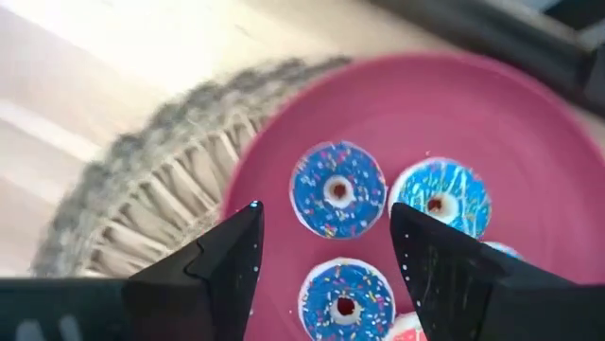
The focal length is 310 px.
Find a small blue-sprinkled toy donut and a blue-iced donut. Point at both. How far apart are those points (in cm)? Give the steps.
Small blue-sprinkled toy donut: pixel (345, 296), depth ~ 15.6 cm
Blue-iced donut: pixel (337, 184), depth ~ 15.6 cm
Difference across the image ~ 5.8 cm
Depth difference = 15.6 - 15.6 = 0.0 cm
Total distance = sqrt(difference across the image**2 + depth difference**2) = sqrt(5.8**2 + 0.0**2) = 5.8 cm
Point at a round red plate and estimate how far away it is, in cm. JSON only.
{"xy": [455, 107], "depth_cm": 15.4}
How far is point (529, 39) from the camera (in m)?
0.159
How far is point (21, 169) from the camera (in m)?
0.186
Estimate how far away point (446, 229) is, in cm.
8.2
